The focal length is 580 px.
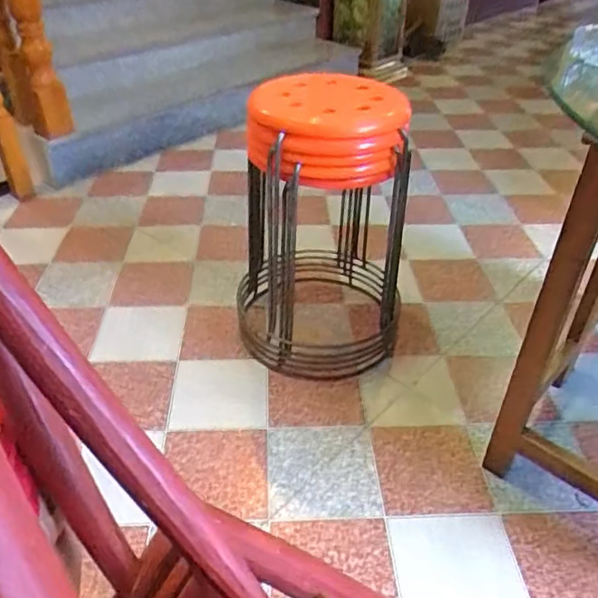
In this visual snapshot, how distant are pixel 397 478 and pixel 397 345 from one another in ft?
1.017

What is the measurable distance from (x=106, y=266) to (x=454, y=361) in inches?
35.50

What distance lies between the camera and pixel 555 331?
818 millimetres

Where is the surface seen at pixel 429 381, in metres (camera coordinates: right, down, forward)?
(0.273, 0.173, 1.203)

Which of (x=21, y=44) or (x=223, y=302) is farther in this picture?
(x=21, y=44)

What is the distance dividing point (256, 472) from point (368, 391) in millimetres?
299

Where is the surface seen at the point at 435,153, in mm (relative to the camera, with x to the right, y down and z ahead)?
(503, -536, 2115)

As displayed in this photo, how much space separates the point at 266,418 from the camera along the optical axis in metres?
1.073

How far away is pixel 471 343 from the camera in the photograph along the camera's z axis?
1.277 meters

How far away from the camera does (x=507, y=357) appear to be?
123.5 cm

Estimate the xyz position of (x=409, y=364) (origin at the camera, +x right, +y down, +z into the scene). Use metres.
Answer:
(0.235, 0.139, 1.220)

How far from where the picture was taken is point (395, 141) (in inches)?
36.39

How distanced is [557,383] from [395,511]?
488 millimetres

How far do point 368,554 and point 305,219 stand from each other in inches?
46.15

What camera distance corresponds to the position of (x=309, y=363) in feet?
3.867

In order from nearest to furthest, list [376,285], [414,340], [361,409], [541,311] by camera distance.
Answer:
[541,311]
[361,409]
[414,340]
[376,285]

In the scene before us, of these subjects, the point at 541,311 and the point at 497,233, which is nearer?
the point at 541,311

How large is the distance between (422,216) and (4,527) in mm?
1798

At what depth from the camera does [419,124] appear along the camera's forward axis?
7.491 ft

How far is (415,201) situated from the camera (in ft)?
6.045

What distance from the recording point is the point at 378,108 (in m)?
1.012

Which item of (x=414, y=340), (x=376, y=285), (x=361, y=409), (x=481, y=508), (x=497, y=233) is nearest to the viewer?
(x=481, y=508)
